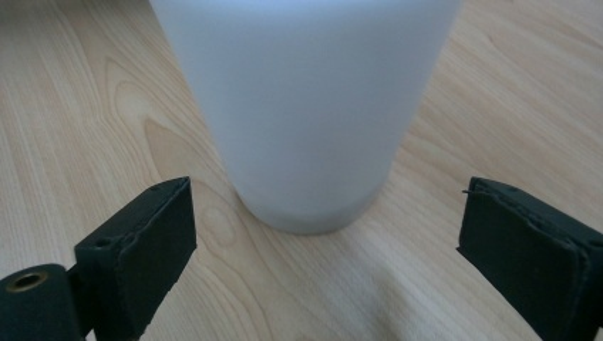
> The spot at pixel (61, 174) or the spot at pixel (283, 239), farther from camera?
The spot at pixel (61, 174)
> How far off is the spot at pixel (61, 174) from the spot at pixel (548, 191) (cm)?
Around 26.9 cm
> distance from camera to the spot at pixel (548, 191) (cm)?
Around 16.2 cm
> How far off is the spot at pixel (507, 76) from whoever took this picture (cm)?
Around 20.3 cm
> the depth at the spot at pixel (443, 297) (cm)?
Around 13.8 cm
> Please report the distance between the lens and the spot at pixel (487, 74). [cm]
Around 20.5 cm
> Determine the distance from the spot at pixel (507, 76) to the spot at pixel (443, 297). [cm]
Around 15.5 cm
